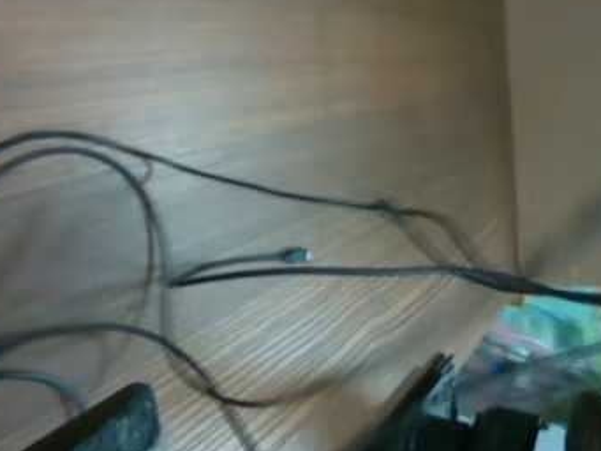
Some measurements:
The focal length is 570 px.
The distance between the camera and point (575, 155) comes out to 0.932 m.
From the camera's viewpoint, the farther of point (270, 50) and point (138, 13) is point (270, 50).
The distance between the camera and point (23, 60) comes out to 0.313 m.
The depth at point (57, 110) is 0.329 m.
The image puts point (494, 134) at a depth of 0.907 m.
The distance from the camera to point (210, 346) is 0.426 m.
